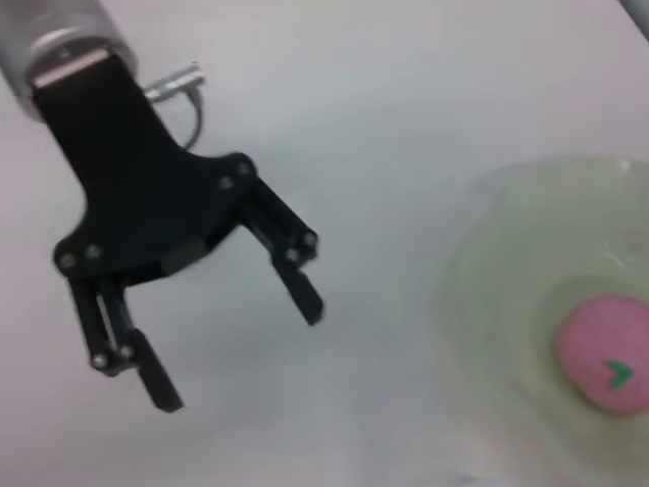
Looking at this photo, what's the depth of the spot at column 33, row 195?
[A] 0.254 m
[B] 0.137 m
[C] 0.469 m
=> [C] 0.469 m
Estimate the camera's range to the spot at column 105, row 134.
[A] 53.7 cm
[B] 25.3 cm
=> [B] 25.3 cm
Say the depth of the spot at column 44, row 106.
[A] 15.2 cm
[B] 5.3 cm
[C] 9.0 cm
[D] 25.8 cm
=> [D] 25.8 cm
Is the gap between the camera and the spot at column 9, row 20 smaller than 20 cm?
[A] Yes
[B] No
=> [B] No
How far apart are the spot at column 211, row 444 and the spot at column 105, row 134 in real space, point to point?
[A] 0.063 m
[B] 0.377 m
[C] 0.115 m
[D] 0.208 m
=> [D] 0.208 m
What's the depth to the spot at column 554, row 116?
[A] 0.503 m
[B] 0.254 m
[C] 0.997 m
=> [A] 0.503 m
